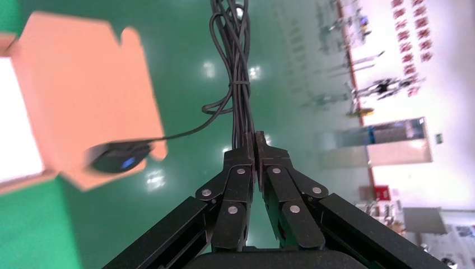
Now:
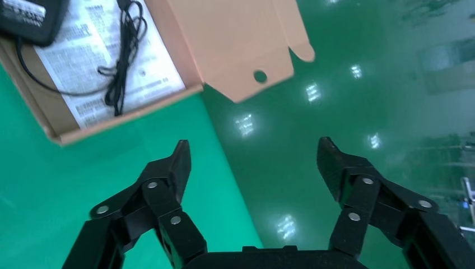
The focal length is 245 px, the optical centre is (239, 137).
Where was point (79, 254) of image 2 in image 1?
on the gripper
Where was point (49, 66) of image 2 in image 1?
out of view
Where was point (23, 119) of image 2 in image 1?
out of view
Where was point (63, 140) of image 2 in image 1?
out of view
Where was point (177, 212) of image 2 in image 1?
on the gripper
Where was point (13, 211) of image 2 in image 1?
out of view
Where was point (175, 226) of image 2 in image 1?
on the gripper
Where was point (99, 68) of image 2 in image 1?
out of view
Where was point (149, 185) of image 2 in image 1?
on the gripper
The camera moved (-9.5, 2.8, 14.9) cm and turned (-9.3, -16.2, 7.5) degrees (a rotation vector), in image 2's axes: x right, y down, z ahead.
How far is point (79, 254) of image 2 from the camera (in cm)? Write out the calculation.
In image 1: it moves with the camera, so can't triangulate
Depth ≈ 7.5 cm
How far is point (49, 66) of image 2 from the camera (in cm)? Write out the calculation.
In image 1: out of view, so can't triangulate
Depth ≈ 27.3 cm
